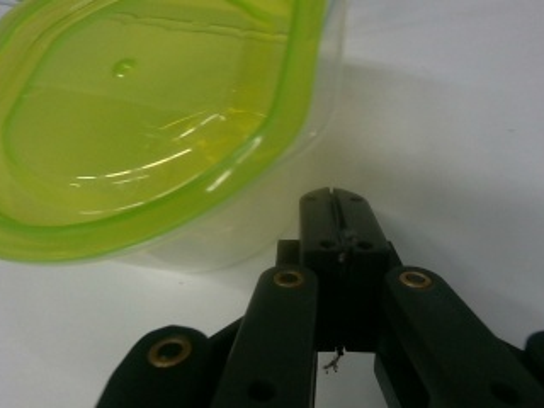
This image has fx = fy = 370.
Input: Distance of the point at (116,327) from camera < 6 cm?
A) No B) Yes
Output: A) No
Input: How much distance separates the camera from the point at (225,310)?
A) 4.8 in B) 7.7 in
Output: A) 4.8 in
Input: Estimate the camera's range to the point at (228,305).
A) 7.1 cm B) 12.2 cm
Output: B) 12.2 cm
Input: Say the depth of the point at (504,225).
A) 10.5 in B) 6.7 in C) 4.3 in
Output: C) 4.3 in
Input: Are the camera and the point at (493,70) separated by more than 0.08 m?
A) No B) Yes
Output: B) Yes
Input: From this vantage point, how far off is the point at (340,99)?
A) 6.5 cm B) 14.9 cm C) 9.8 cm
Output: B) 14.9 cm
